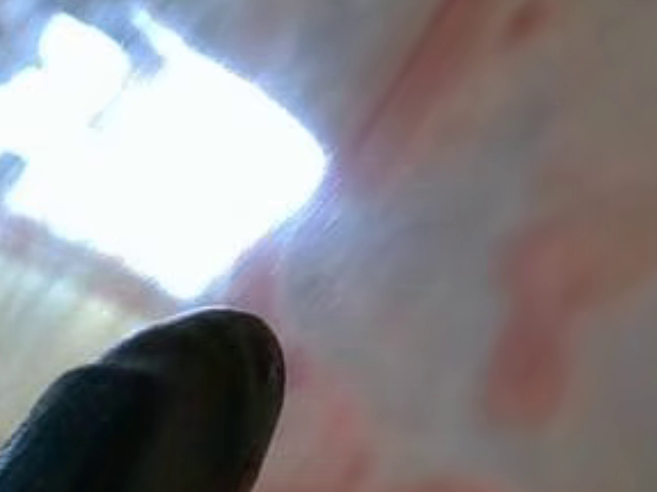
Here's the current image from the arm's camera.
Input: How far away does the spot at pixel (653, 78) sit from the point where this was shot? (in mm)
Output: About 166 mm
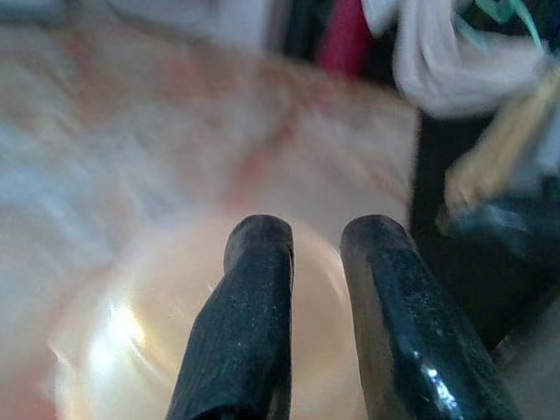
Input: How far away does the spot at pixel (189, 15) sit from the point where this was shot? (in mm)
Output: About 780 mm
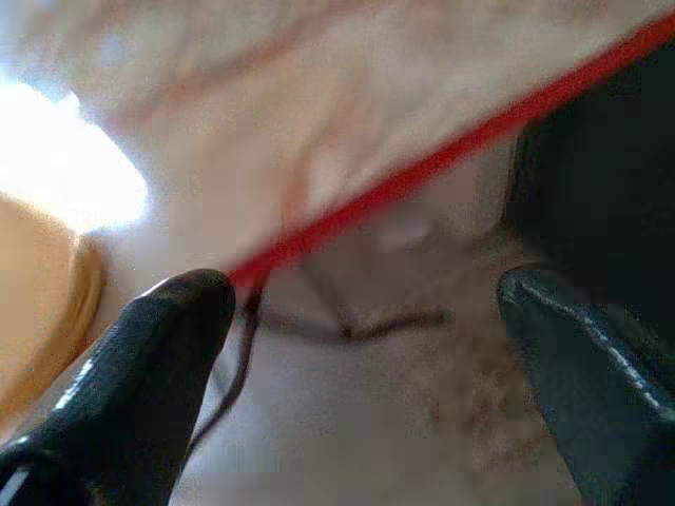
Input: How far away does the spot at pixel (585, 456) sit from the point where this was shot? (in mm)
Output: About 71 mm
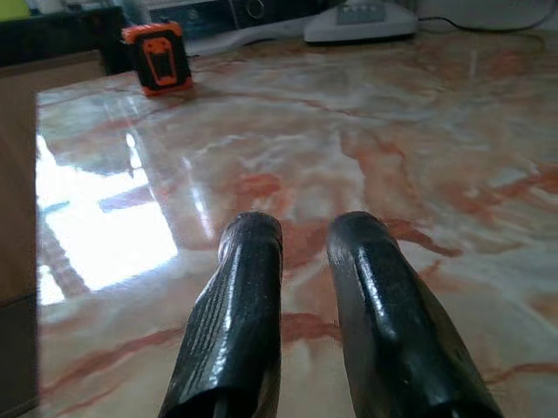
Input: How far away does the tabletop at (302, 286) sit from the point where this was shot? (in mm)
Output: About 189 mm
